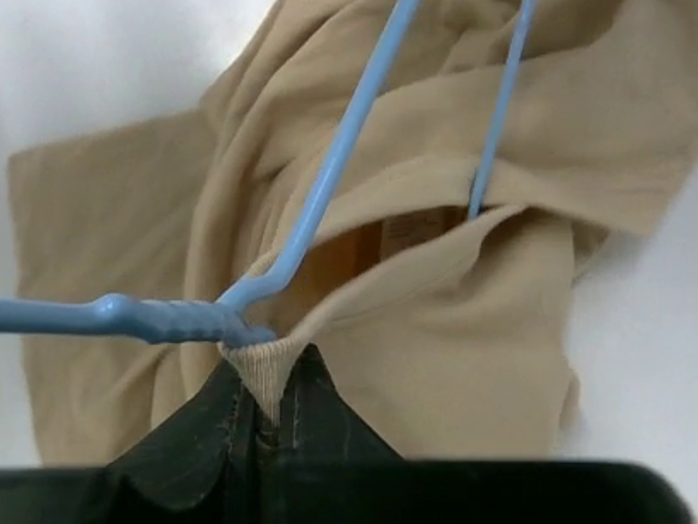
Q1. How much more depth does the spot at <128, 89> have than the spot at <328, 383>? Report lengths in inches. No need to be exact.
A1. Approximately 9in

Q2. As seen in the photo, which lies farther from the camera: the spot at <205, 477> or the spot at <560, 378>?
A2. The spot at <560, 378>

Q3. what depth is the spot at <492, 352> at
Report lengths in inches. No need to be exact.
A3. Approximately 10in

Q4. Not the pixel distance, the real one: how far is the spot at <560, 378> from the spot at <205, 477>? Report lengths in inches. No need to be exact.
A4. Approximately 9in

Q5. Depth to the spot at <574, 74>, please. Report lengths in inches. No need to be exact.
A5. Approximately 11in

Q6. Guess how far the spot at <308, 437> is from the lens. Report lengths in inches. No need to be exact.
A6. Approximately 4in

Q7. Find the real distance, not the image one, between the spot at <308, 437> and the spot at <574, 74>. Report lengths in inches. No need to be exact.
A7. Approximately 9in

